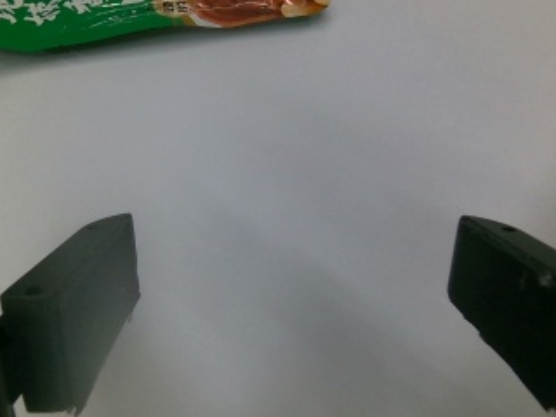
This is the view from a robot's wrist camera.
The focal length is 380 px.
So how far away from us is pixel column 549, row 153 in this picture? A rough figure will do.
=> The depth is 182 mm.
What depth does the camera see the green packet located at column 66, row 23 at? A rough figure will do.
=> About 210 mm from the camera.
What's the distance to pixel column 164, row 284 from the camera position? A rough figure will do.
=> Approximately 150 mm.
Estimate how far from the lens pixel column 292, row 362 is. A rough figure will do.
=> Looks like 137 mm.
